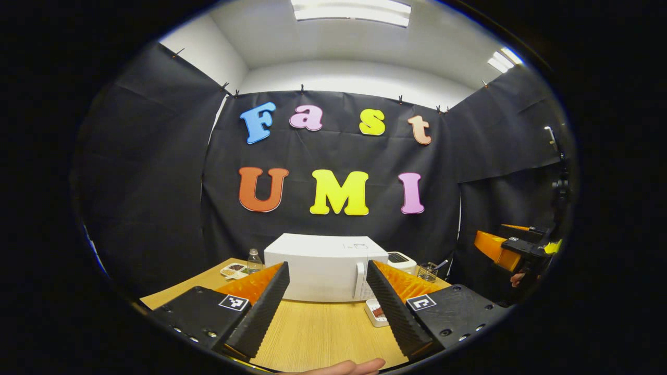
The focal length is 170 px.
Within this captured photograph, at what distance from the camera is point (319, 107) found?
110.0 cm

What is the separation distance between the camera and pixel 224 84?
901 millimetres

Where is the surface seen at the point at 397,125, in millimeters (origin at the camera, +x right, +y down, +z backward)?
(512, -566, -1119)

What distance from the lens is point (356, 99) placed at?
3.675 feet

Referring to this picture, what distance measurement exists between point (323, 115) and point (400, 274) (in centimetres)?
120.7

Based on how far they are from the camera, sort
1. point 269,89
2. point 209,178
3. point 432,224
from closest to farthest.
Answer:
point 209,178 → point 432,224 → point 269,89

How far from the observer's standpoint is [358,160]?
1063mm

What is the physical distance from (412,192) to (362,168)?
1.227ft

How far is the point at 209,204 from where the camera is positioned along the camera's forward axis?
2.803ft

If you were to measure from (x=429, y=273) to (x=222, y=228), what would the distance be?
118.3 cm

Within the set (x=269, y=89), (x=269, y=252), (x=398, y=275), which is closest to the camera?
(x=398, y=275)

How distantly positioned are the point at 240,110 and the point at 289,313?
1423 mm

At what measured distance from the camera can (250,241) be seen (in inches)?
34.97

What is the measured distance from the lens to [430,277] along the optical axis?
1.870 ft

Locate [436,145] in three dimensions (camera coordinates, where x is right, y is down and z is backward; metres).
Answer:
(0.831, -0.403, -1.077)

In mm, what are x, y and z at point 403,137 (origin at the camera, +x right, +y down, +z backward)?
(538, -452, -1100)

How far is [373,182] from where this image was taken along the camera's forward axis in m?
1.03

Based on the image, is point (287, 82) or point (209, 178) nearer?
point (209, 178)

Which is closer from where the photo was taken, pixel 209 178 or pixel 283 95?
pixel 209 178

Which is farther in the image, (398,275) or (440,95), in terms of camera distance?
(440,95)

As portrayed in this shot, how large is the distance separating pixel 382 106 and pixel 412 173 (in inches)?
25.74

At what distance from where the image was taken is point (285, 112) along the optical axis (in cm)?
106.7

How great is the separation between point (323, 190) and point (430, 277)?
810 mm
